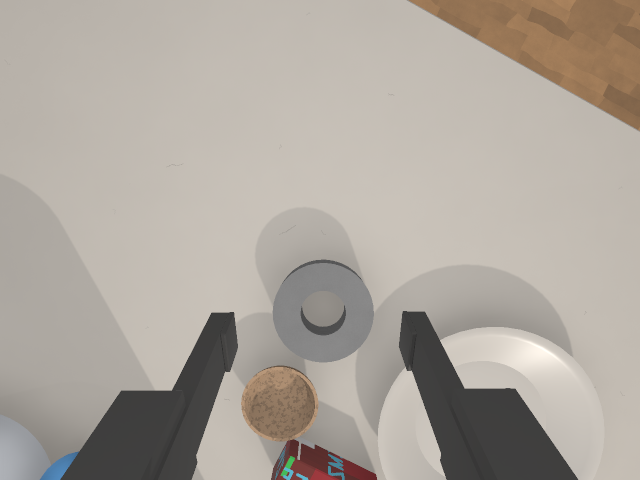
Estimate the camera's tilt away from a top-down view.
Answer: 4°.
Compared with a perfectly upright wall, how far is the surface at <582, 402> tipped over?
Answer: 60°.
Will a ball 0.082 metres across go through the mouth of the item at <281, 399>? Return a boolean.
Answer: False
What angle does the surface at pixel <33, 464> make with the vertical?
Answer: 6°.
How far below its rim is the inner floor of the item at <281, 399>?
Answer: 0.014 metres.
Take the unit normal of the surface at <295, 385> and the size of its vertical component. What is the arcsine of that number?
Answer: 90°.
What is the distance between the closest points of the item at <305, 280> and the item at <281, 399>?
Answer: 0.011 metres.
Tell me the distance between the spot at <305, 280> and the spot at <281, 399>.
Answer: 0.098 metres.
